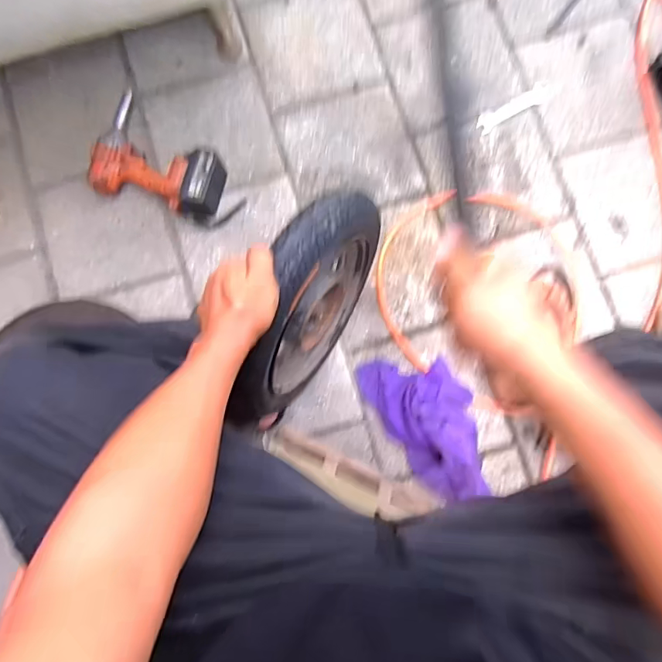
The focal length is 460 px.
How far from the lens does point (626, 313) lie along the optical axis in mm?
850

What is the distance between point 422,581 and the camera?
370mm

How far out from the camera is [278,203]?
0.886 m

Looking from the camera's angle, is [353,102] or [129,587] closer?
[129,587]

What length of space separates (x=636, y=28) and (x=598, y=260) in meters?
0.461

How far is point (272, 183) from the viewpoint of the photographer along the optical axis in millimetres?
891

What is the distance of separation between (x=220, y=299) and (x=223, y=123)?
1.887 ft

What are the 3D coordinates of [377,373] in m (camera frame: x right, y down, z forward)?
(0.087, 0.079, 0.855)

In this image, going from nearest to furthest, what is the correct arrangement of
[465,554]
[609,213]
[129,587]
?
[129,587]
[465,554]
[609,213]

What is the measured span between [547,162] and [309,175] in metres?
0.460

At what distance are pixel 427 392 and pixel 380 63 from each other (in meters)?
0.651

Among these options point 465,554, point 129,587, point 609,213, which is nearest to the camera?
point 129,587

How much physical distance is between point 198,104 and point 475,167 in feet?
1.833

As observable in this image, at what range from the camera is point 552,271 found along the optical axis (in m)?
0.821

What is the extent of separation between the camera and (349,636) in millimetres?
288

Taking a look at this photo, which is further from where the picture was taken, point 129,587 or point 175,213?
point 175,213

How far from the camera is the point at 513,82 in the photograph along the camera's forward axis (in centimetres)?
89.6

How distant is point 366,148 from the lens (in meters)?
0.894

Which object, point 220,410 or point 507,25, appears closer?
point 220,410

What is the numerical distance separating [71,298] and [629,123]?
111.6 cm

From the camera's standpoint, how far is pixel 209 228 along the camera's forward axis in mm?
884

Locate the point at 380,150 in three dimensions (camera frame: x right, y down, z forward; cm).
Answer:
(9.6, -35.2, 89.2)

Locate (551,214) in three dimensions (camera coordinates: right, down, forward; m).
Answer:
(0.420, -0.222, 0.874)
